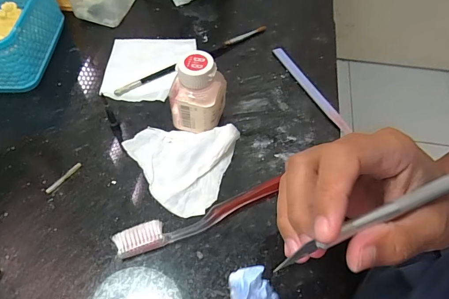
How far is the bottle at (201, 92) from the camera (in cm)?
29.7
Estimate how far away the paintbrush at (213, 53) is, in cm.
37.1
